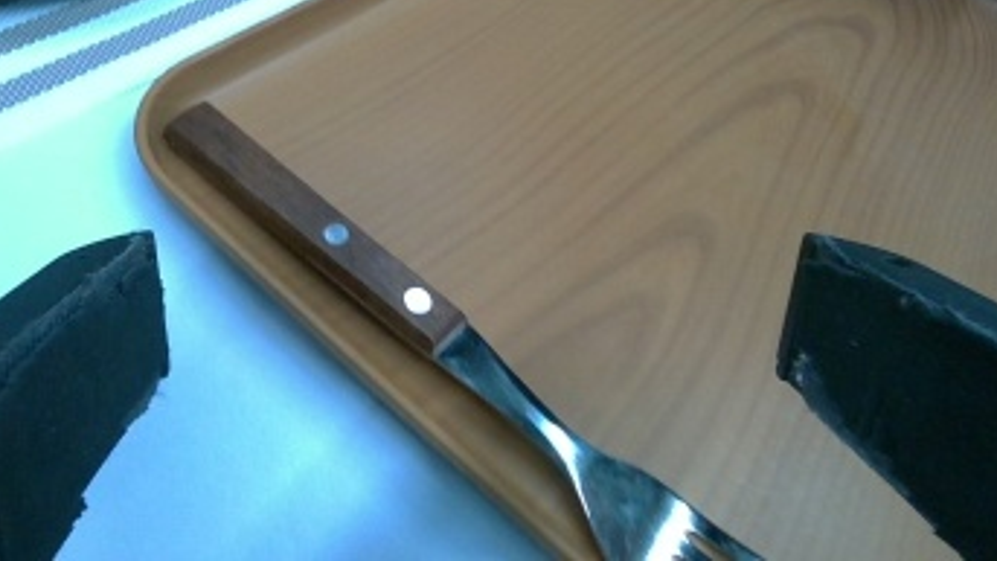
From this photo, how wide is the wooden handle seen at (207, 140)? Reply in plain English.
My estimate is 0.014 m.
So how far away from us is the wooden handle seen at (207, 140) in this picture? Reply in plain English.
It's about 0.176 m away.
